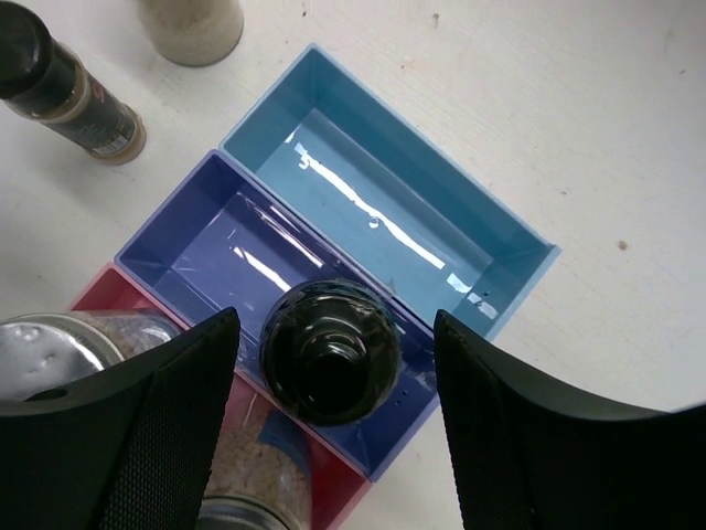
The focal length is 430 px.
[request] Does the camera see the racked black-capped bottle at x=329, y=351 at a greater distance than the spot at pixel x=589, y=396? (Y/N)
[reply] Y
[request] Need the camera-distance difference: the spot at pixel x=252, y=161 minus the spot at pixel x=489, y=458. Use centimeters. Digits only.
[reply] 17.6
[request] Where along the depth axis is the spot at pixel x=1, y=318, counting from the camera? Use centimeters. Digits only.
[reply] 27.1
[request] Quick one: depth of the spot at pixel x=620, y=191? Use centimeters. Digits only.
[reply] 30.3
